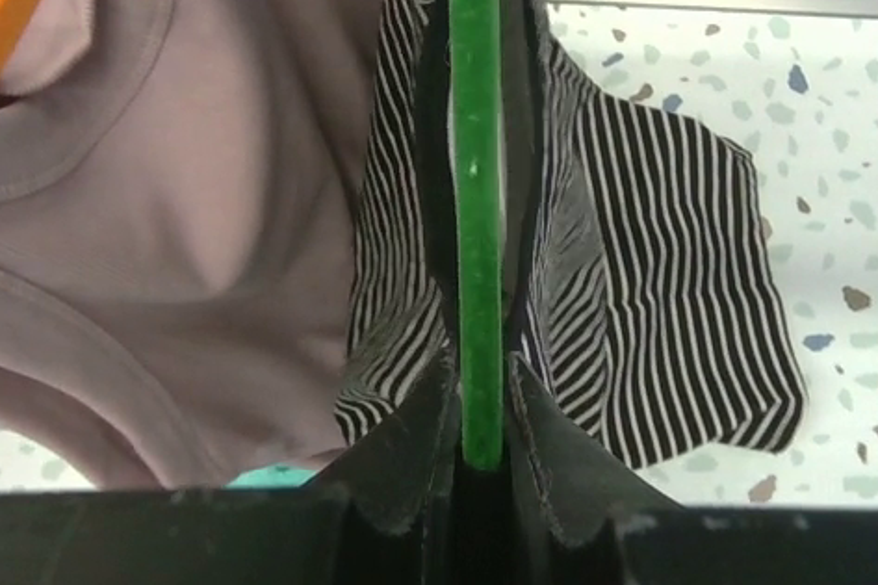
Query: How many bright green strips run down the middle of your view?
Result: Just one
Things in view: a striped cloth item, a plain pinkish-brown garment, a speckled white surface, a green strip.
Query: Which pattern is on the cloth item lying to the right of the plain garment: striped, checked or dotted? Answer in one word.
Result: Striped
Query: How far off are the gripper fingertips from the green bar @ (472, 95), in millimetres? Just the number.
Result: 71
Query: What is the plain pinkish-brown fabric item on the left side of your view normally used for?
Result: It looks like a garment, which is normally worn on the body as clothing.
